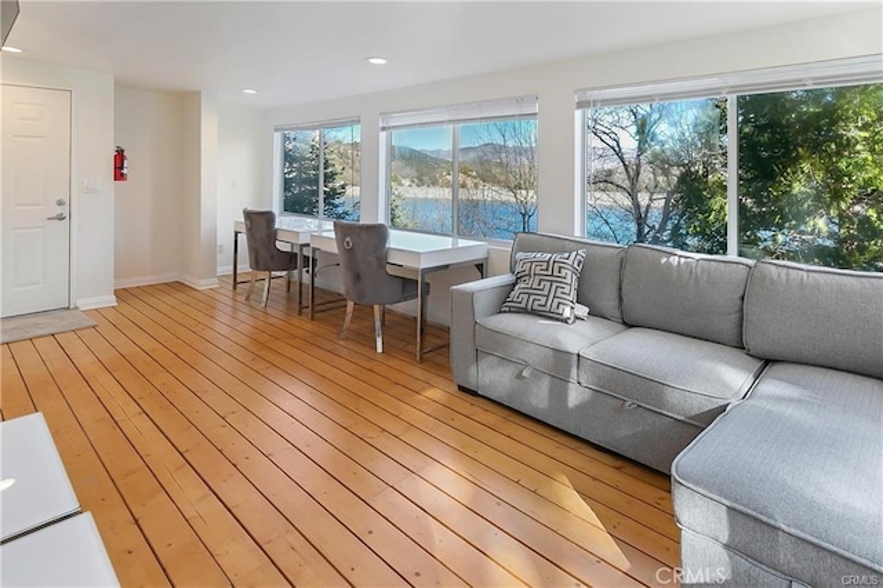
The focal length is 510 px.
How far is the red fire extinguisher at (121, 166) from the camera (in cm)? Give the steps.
Opposite edges: (120, 146), (120, 181)
Actual size: about 36.7 cm
Size in the image = 181 - 146 = 35 px
Distance = focal length * actual size / size in the image = 510 * 36.7 / 35 = 534.8 cm
